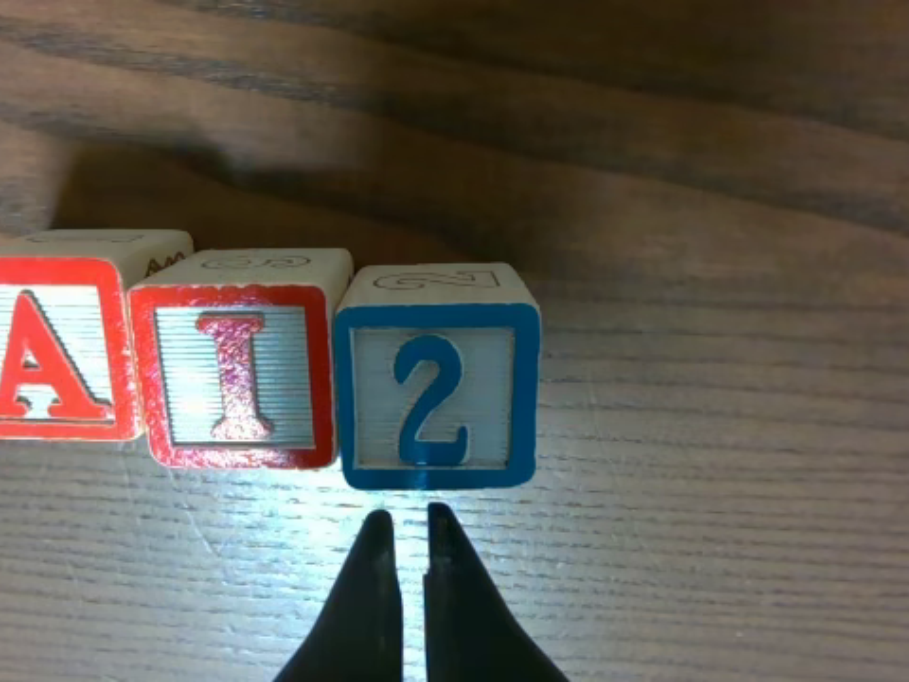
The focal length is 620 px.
Looking at the gripper, is the red-faced block at (233,311) off to its left or its right?
Options: left | right
left
Where does the red-faced block at (233,311) lie vertically with respect to the gripper's line of approach, according to the wrist camera?
Options: down by 0.038m | up by 0.038m
up by 0.038m
how far till the fingertips are even with the red-faced block at (233,311)
(Unit: meters)
0.010m
